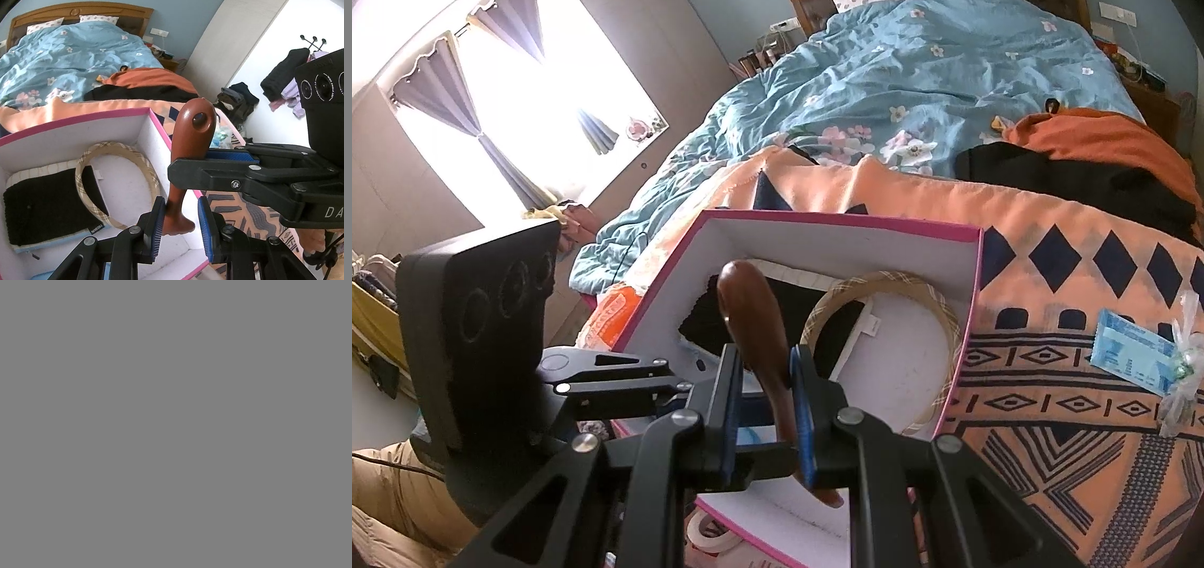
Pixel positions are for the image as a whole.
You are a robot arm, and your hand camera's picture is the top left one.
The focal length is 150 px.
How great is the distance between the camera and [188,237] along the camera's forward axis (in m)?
0.218

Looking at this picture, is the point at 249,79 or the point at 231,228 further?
the point at 249,79

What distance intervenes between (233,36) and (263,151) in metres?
1.997

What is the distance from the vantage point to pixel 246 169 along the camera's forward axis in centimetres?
7.0

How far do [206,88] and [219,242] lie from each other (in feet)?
6.792

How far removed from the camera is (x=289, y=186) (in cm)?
5.5

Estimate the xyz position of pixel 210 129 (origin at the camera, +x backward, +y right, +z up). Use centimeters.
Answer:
(-8.7, 2.2, 0.6)

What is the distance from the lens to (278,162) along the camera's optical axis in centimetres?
10.0

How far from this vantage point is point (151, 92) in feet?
2.016

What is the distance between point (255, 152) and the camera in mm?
107

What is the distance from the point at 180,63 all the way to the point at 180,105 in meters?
1.945

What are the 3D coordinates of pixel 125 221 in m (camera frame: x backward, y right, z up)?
(-0.214, -0.077, -0.128)

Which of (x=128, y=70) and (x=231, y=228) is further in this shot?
(x=128, y=70)

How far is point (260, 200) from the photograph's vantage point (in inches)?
2.31

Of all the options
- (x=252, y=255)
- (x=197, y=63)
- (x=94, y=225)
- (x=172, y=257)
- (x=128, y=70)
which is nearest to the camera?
(x=252, y=255)

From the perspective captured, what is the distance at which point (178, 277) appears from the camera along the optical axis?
117 millimetres

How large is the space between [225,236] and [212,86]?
200.8cm
